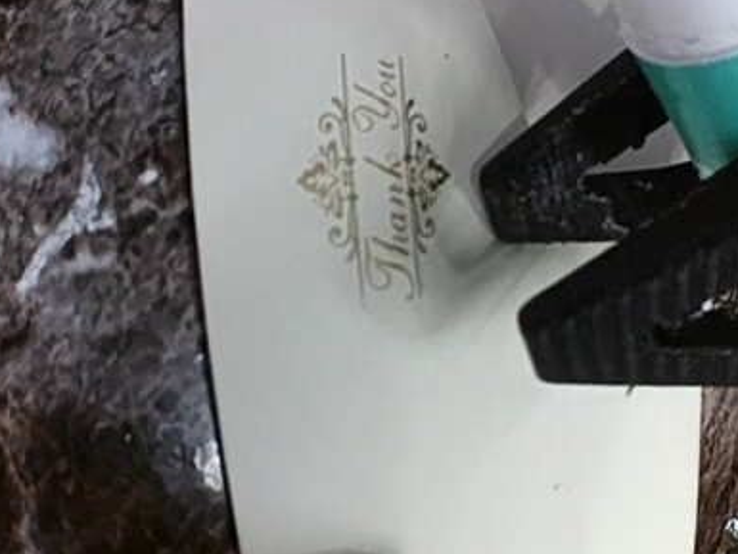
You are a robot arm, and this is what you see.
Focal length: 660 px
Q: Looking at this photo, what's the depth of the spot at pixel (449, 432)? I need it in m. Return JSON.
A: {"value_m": 0.104}
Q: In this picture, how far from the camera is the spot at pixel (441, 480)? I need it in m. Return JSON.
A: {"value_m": 0.103}
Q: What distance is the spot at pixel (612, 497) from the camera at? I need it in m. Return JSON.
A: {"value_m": 0.126}
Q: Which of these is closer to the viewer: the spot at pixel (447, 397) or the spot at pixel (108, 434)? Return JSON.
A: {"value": "spot at pixel (108, 434)"}
